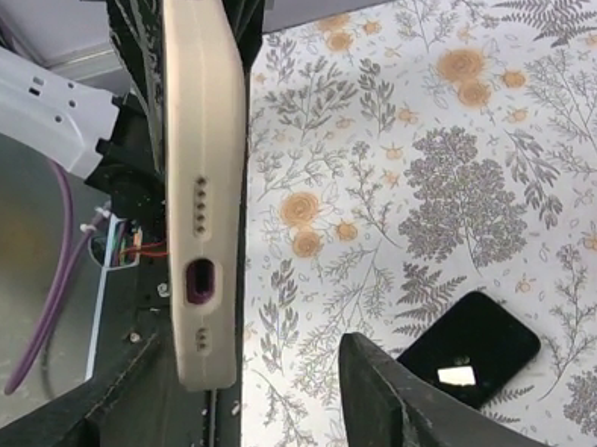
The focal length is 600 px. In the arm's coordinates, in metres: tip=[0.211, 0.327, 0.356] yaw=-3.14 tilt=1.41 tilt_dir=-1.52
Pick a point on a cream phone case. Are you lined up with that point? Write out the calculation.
Cream phone case: at (202, 61)
Where the gripper would land if lowered straight down: (250, 350)
Gap right in the image ≈ 0.015 m, after correcting for the viewing angle (in raw pixels, the point is left of the landing spot)
Gap up in the image ≈ 0.020 m
Image right, in the arm's axes = (cos(yaw), sin(yaw)) = (cos(-3.14), sin(-3.14)) = (-1.000, -0.002)
Image up, in the arm's axes = (-sin(yaw), cos(yaw)) = (0.002, -1.000)
Move = gap right × image right + gap up × image up = 0.015 × (-1.000, -0.002) + 0.020 × (0.002, -1.000) = (-0.015, -0.020) m
Goal = tip + move = (0.211, 0.327) + (-0.015, -0.020) = (0.196, 0.307) m
Length of the move = √((-0.015)² + (-0.020)²) = 0.025 m
Lined up (within 0.02 m)? 0.025 ≥ 0.02, so no
